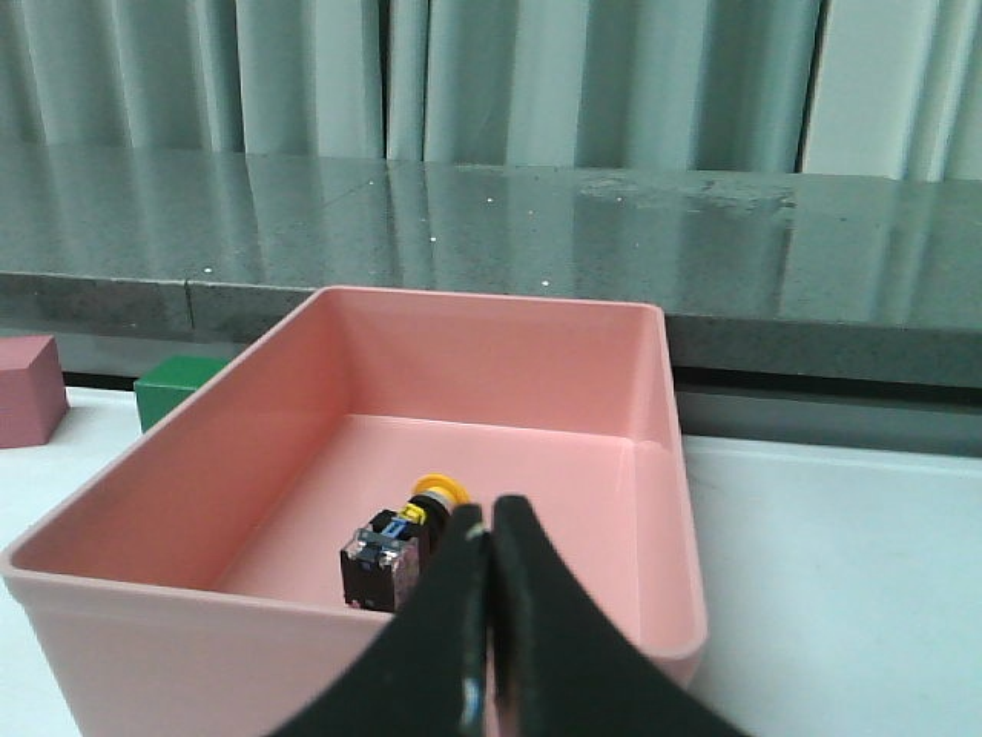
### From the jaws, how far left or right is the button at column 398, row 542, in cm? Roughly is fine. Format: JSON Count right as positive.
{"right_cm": -5}

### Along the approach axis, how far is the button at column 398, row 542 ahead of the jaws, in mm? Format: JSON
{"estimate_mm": 209}

